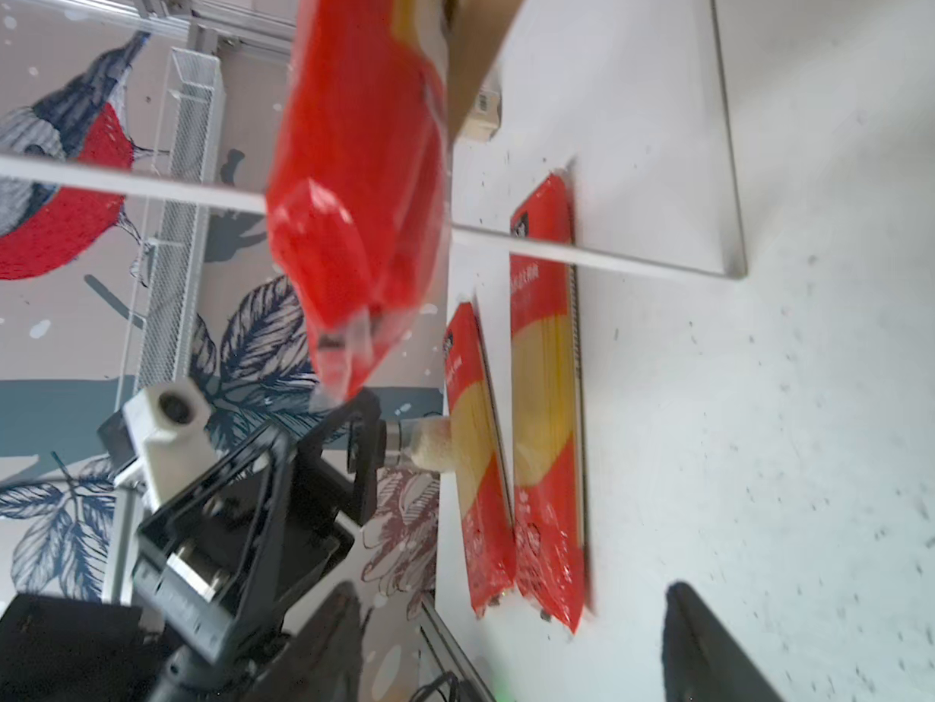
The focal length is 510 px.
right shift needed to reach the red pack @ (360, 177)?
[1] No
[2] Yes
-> 1
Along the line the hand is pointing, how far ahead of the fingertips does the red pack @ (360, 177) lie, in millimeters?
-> 17 millimeters.
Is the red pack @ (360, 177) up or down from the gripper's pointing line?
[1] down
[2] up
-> 2
